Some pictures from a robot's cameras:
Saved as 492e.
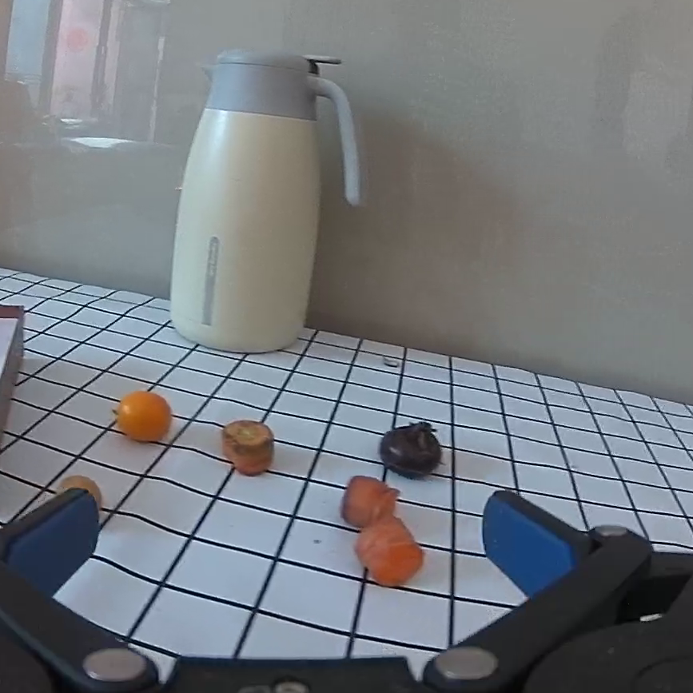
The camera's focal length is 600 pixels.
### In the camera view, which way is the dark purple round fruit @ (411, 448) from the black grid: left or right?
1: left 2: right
1

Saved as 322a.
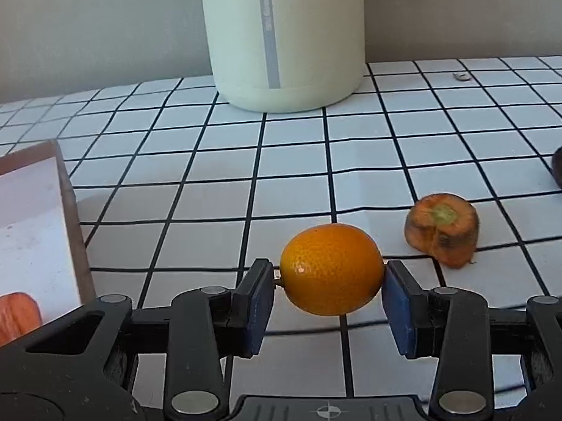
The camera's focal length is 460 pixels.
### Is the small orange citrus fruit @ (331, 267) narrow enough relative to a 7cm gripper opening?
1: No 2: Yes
2

